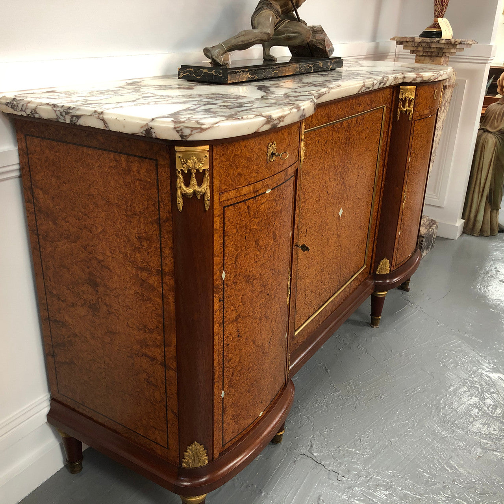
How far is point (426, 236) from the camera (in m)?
3.65
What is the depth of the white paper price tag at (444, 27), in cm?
327.1
